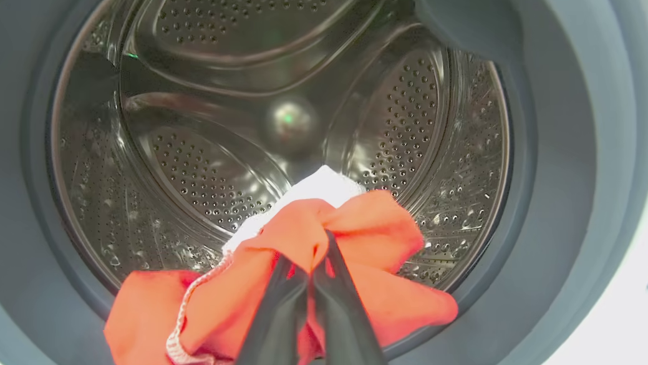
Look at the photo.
- Give me the depth of the spot at pixel (594, 148). Use a full sentence.
- The estimated depth of the spot at pixel (594, 148) from the camera is 0.126 m.
- In this picture, how far from the camera is the spot at pixel (630, 102)? Use a full sentence.
- The depth at the spot at pixel (630, 102) is 0.119 m.
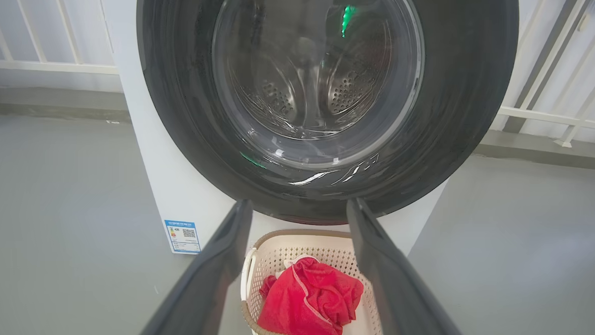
- Give me the depth of the spot at pixel (252, 46). Use a full sentence.
- The estimated depth of the spot at pixel (252, 46) from the camera is 0.402 m.
- In this picture, how far from the camera is the spot at pixel (342, 297)? Use a full sentence.
- The depth at the spot at pixel (342, 297) is 0.440 m.
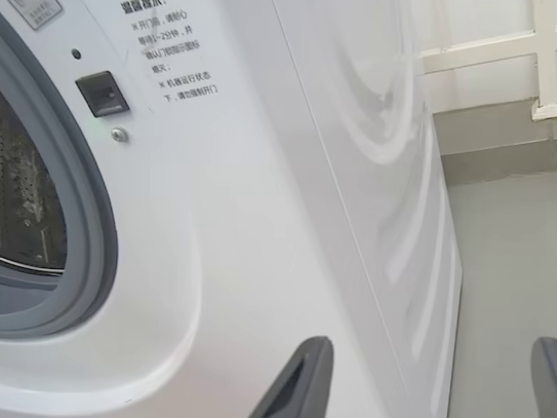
- Give me the depth of the white railing at (550, 36). Use a full sentence.
- The estimated depth of the white railing at (550, 36) from the camera is 1.065 m.
- In this picture, how far from the camera is the spot at pixel (511, 192)? Use a full sentence.
- The depth at the spot at pixel (511, 192) is 1.036 m.
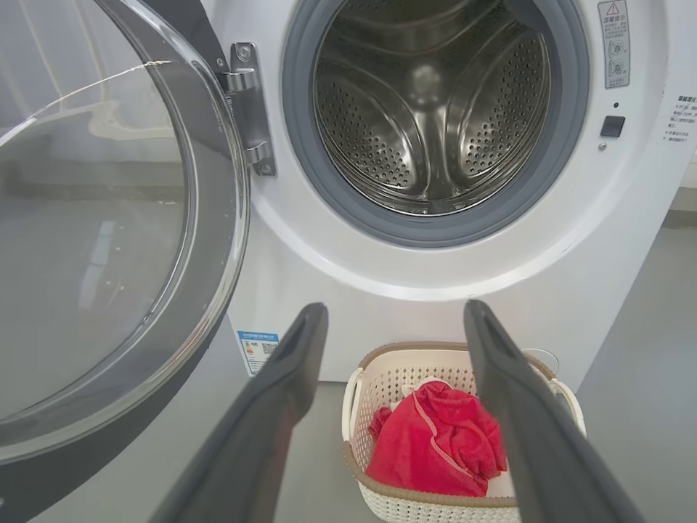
- Give me the depth of the cream basket at (395, 370). Use a full sentence.
- The estimated depth of the cream basket at (395, 370) from the camera is 0.572 m.
- In this picture, how far from the camera is the red clothes at (438, 449)? Use a full sentence.
- The depth at the red clothes at (438, 449) is 0.416 m.
